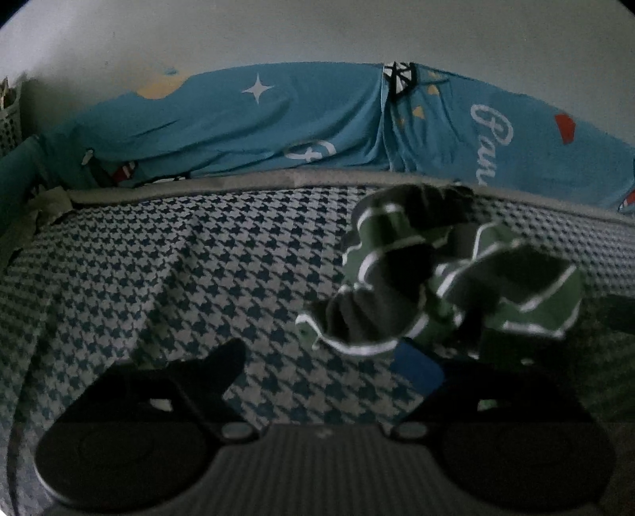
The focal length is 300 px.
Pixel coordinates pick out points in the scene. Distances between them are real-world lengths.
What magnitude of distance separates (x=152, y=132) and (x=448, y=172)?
467mm

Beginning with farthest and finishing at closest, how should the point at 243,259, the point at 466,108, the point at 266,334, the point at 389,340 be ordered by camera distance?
the point at 466,108 > the point at 243,259 > the point at 266,334 > the point at 389,340

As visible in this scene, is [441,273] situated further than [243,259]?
No

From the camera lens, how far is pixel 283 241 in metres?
0.31

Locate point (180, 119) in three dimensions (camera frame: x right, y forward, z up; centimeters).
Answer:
(-22.2, 37.3, 23.5)

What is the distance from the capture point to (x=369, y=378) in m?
0.21

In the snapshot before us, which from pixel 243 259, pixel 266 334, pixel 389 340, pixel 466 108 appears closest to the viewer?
pixel 389 340

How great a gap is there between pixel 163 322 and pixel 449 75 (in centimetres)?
49.3

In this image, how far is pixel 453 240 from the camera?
0.764 ft

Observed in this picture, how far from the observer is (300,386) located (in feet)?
0.68

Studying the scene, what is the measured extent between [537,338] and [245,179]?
15.51 inches

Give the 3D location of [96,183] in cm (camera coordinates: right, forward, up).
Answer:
(-42.3, 41.2, 16.4)

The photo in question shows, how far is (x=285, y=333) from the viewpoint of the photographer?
0.782ft

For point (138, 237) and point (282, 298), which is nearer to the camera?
point (282, 298)

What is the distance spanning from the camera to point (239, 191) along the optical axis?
397 millimetres

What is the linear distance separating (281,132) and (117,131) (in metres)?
0.30

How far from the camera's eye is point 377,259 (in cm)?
17.5

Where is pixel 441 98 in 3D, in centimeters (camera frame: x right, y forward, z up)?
(16.9, 35.2, 25.1)

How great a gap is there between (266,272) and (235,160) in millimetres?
216

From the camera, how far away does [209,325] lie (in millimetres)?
243

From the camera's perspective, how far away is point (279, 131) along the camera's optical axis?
1.259 feet

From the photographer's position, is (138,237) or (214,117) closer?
(138,237)

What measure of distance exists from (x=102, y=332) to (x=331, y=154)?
0.36 m
